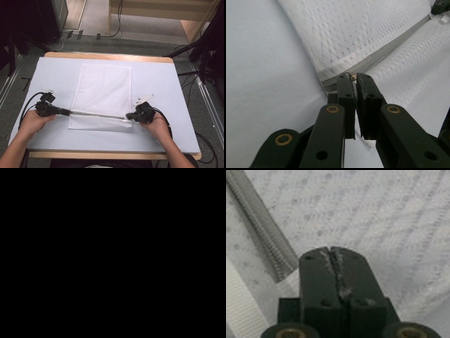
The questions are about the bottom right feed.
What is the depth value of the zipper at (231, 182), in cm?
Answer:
Approximately 12.3 cm.
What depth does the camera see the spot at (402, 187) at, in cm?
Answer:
12.8 cm or so.
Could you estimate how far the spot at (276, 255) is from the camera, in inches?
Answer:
Close to 4.2 in.
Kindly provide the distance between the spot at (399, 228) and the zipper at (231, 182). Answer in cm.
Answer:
~5.9 cm
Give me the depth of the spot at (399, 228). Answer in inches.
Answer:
That's 4.3 in.
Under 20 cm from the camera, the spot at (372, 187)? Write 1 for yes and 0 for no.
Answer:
1
